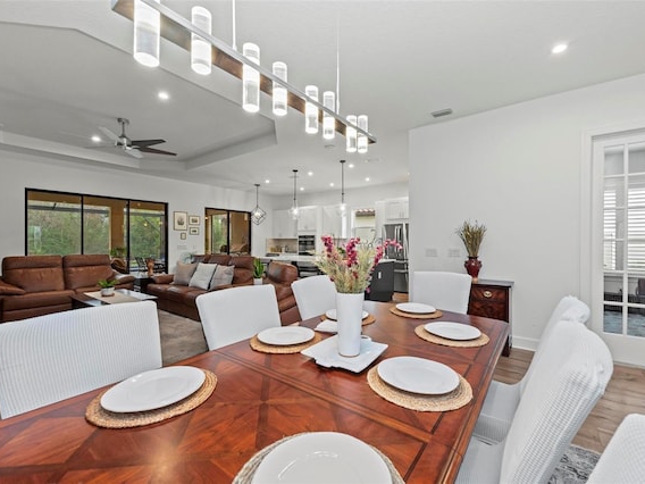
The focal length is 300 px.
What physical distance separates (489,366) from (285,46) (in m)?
2.50

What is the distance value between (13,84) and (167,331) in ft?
10.4

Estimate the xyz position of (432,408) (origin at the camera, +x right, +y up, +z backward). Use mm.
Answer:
(335, -505, -892)

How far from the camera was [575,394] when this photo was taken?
2.16ft

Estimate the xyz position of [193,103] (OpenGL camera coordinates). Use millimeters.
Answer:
(-1593, 1716, -3763)

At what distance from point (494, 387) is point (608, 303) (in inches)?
90.0

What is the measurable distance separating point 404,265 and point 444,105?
393cm

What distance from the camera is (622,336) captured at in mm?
2766

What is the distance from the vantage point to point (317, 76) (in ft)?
8.89

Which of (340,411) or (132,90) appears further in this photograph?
(132,90)

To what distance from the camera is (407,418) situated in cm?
85

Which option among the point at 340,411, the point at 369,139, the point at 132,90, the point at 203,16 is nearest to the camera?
the point at 340,411

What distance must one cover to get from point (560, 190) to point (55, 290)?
23.1ft

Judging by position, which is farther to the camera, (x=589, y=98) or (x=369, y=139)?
(x=589, y=98)

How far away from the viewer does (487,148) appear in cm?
339

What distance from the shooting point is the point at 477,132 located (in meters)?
3.45

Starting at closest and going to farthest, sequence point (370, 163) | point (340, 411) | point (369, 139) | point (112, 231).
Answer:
point (340, 411), point (369, 139), point (370, 163), point (112, 231)

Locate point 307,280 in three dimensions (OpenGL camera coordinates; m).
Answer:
(-0.11, -0.28, -2.22)

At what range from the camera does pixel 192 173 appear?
6867 millimetres

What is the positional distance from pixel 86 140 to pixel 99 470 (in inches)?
233

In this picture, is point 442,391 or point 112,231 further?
point 112,231

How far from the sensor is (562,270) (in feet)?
9.73

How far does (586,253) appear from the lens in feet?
9.32
